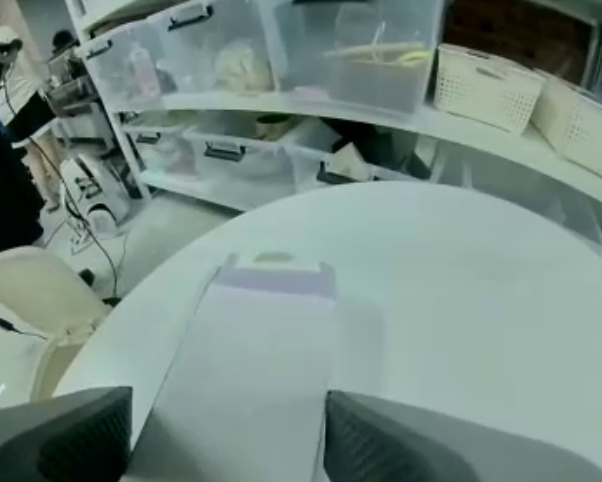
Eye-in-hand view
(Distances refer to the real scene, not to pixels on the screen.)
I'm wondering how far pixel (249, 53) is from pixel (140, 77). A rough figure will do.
47 cm.
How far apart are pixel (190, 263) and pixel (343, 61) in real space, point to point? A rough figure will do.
58 cm.
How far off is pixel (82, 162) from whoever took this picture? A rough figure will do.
99 cm.
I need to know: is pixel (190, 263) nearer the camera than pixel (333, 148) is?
Yes.
